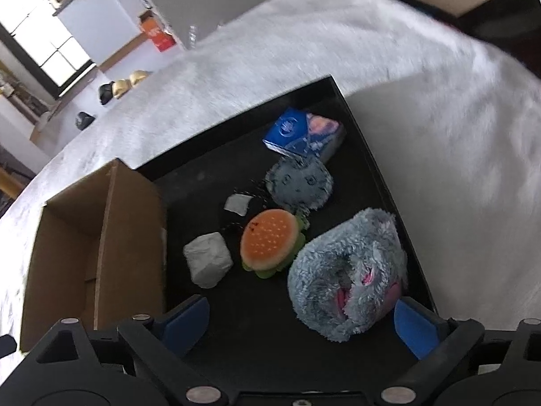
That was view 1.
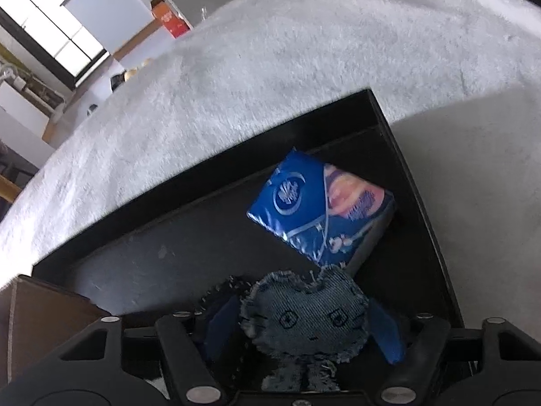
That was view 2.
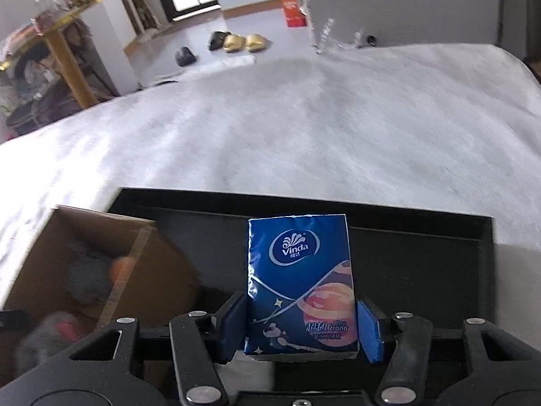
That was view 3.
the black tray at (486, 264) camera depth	8.7 in
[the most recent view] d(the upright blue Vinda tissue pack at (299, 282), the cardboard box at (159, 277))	5.0 in
